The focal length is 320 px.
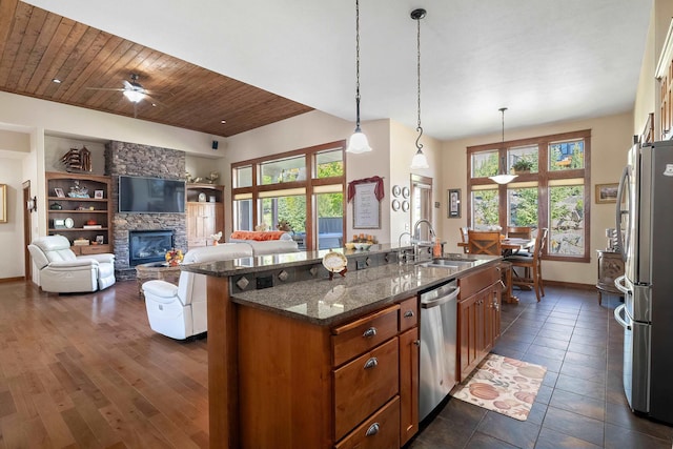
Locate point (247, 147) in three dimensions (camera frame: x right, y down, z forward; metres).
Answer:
(-2.42, -2.09, 8.73)

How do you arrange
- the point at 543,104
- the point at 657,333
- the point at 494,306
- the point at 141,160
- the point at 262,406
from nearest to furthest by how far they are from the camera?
the point at 262,406 < the point at 657,333 < the point at 494,306 < the point at 543,104 < the point at 141,160

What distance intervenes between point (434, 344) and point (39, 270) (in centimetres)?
704

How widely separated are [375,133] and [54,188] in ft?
22.7

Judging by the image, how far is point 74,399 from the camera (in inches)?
93.8

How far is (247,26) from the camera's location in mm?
3078

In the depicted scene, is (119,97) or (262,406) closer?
(262,406)

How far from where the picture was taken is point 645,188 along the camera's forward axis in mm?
2049

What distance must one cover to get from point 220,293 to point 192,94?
5.45 m

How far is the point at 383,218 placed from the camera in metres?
5.97

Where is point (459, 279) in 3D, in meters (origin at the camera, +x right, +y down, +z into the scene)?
(0.91, 0.41, 2.38)

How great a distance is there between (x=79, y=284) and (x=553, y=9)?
7689 mm

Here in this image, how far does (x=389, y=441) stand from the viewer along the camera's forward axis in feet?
5.50

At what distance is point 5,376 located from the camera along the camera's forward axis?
2.73m

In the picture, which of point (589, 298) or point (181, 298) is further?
point (589, 298)

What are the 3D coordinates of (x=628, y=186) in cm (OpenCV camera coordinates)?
(222, -29, 244)

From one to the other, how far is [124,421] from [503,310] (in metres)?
4.50

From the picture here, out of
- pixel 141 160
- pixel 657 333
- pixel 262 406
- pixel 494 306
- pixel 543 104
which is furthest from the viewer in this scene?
pixel 141 160

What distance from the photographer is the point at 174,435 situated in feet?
6.51

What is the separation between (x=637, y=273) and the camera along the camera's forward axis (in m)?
2.09

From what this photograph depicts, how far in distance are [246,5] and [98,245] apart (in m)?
6.82

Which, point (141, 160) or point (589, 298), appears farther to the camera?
point (141, 160)

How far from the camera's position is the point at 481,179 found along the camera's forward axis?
7.06 m
